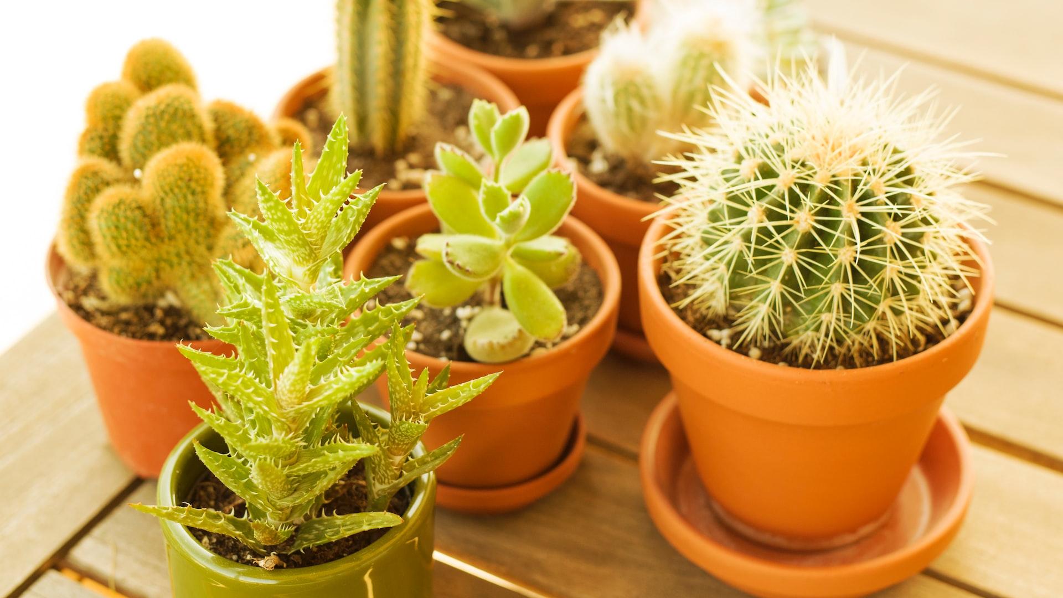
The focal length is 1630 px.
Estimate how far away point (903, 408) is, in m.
0.439
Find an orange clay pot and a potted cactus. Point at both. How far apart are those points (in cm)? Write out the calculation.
Orange clay pot: pixel (805, 422), depth ~ 43.9 cm
Potted cactus: pixel (813, 301), depth ~ 43.8 cm
Offset across the image ~ 3.3 cm
Depth offset = 43.9 - 43.8 = 0.1 cm
Total distance = sqrt(offset across the image**2 + depth offset**2) = sqrt(3.3**2 + 0.1**2) = 3.3 cm
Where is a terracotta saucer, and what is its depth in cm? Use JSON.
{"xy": [808, 570], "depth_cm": 45.6}
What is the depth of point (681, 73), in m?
0.538
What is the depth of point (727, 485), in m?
0.477
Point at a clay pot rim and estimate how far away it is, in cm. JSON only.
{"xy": [800, 371], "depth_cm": 43.3}
